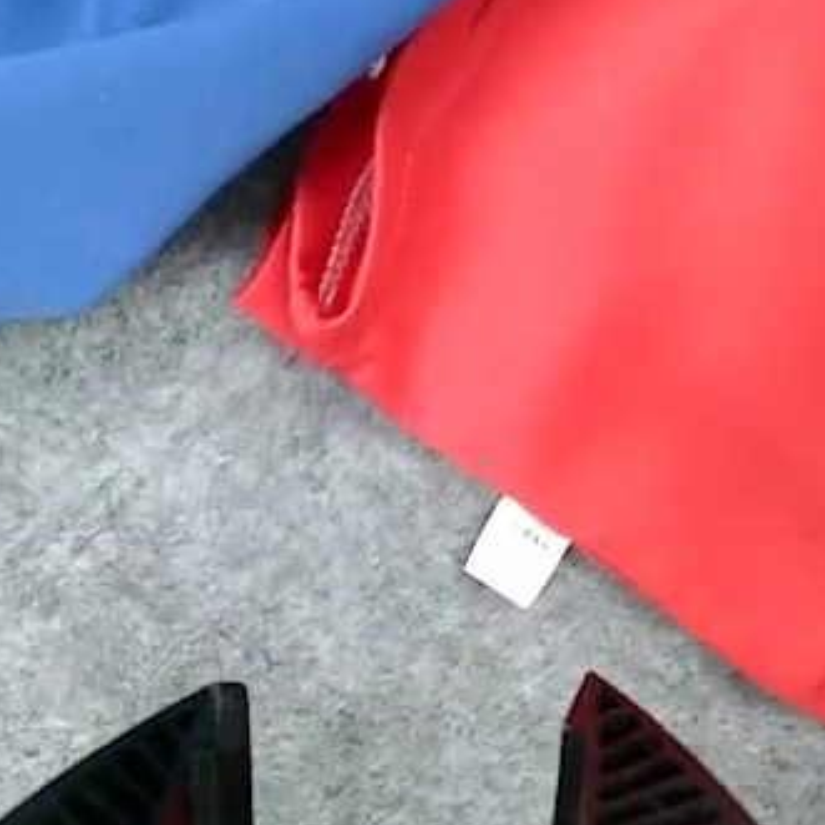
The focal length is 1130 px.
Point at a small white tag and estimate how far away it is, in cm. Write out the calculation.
Location: (519, 554)
Endpoints: (481, 530), (551, 577)
Size in the image = √((551 − 481)² + (577 − 530)²) = 84 px
True size ≈ 1.7 cm
Distance = focal length × true size / size in the image = 1130 × 1.7 / 84 = 22.9 cm
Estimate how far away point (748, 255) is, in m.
0.182
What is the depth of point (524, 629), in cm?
23.0
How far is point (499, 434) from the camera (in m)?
0.195
